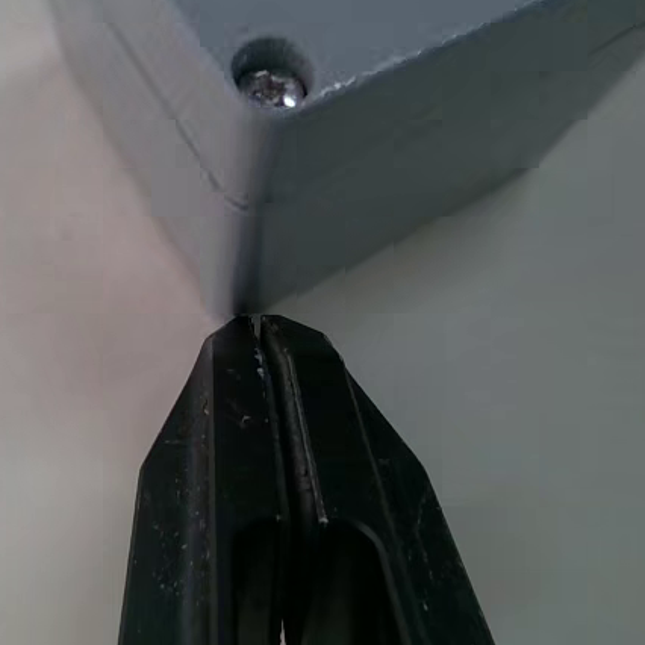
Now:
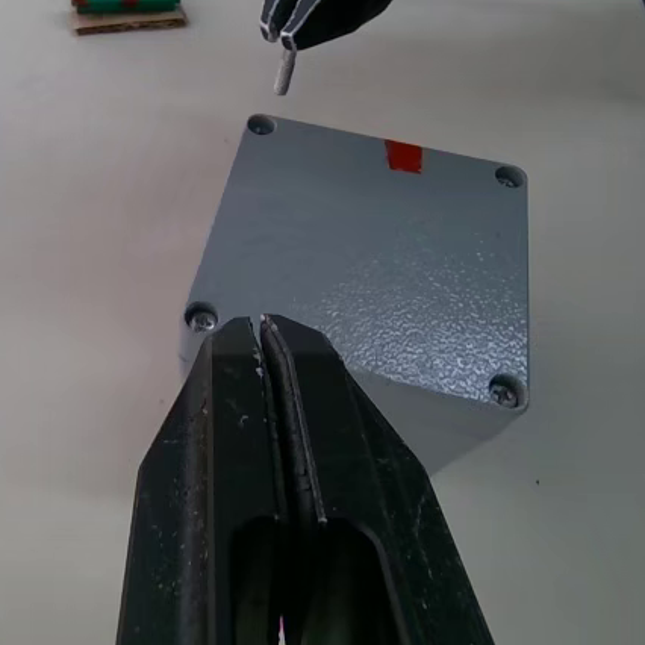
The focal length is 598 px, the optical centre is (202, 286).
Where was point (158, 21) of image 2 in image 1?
out of view
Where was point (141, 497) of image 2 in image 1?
on the gripper
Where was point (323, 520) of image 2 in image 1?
on the gripper
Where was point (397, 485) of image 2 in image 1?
on the gripper
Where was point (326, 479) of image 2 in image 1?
on the gripper
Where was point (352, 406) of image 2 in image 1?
on the gripper
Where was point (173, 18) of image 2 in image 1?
out of view
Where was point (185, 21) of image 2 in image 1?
out of view
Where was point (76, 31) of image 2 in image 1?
out of view
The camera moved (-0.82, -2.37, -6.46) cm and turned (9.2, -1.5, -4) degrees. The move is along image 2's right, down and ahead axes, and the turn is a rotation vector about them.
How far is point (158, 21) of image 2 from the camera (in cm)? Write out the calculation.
Match in image 1: out of view, so can't triangulate
Depth ≈ 26.9 cm
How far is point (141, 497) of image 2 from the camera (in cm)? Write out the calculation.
Match in image 1: it moves with the camera, so can't triangulate
Depth ≈ 6.4 cm
